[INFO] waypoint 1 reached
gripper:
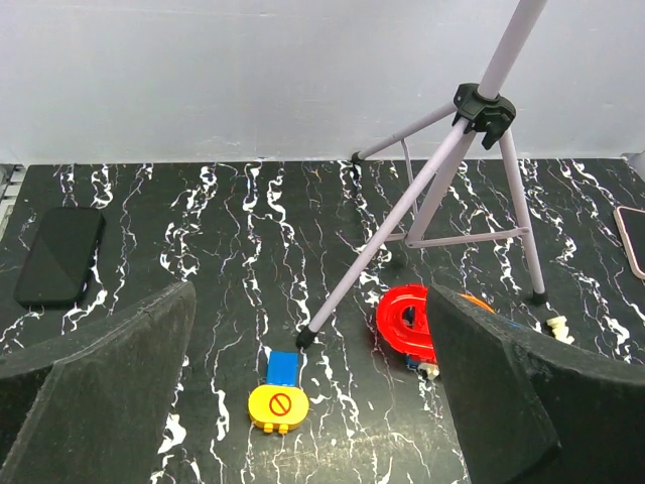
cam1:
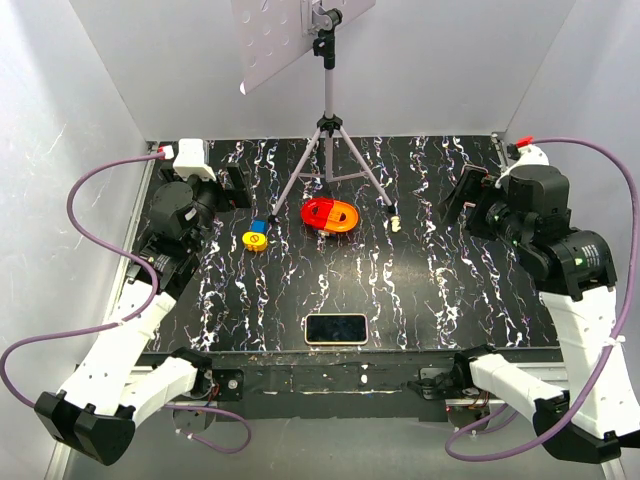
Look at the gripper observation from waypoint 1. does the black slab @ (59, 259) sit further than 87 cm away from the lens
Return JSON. {"result": false}
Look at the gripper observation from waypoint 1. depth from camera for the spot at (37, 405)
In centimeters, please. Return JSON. {"result_cm": 6.6}
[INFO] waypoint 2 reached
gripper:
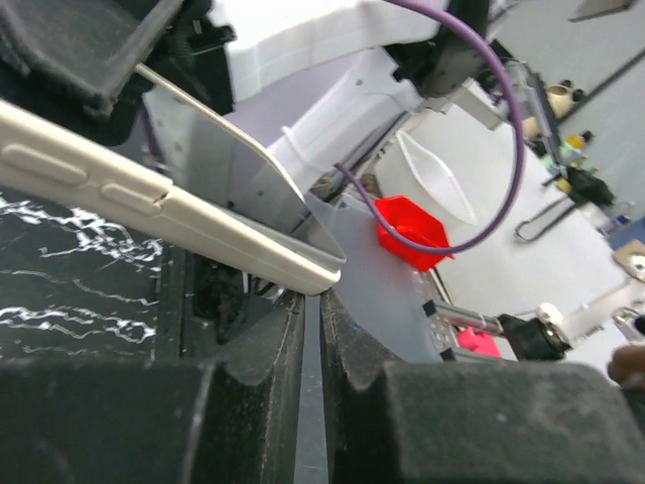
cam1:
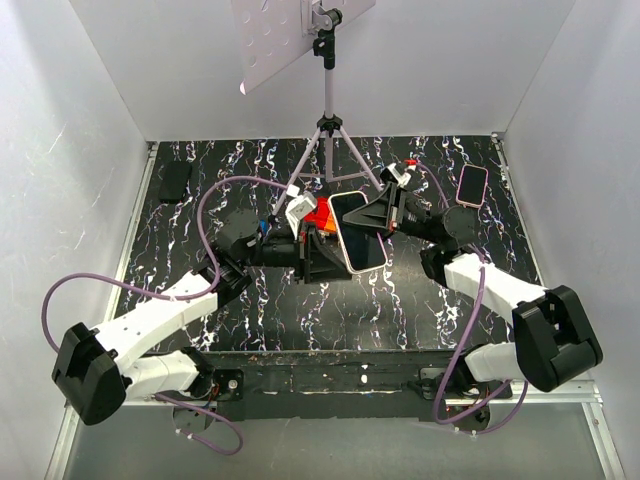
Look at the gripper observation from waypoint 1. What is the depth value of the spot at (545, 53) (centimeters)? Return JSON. {"result_cm": 59.4}
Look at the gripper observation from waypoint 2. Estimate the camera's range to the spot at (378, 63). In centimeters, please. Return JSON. {"result_cm": 36.7}
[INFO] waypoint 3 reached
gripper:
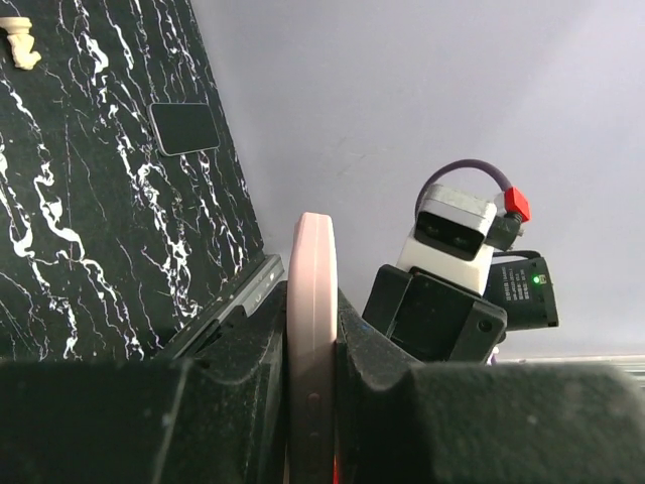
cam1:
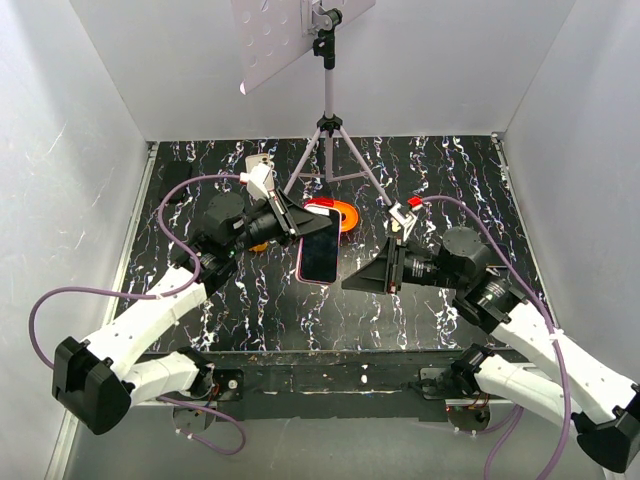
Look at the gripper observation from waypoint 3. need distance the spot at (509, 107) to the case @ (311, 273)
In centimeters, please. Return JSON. {"result_cm": 61.2}
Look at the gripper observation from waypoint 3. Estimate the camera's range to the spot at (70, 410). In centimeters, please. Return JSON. {"result_cm": 3.1}
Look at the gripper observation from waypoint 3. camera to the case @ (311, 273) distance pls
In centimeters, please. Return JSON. {"result_cm": 10.4}
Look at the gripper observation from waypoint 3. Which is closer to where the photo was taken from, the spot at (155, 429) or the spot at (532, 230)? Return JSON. {"result": "spot at (155, 429)"}
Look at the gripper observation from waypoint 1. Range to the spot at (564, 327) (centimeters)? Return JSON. {"result_cm": 53.1}
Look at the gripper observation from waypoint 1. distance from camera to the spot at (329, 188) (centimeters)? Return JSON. {"result_cm": 65.2}
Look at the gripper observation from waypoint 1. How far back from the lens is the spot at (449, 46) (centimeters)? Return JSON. {"result_cm": 56.3}
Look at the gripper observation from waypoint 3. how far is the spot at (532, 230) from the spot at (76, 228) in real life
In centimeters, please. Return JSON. {"result_cm": 67.1}
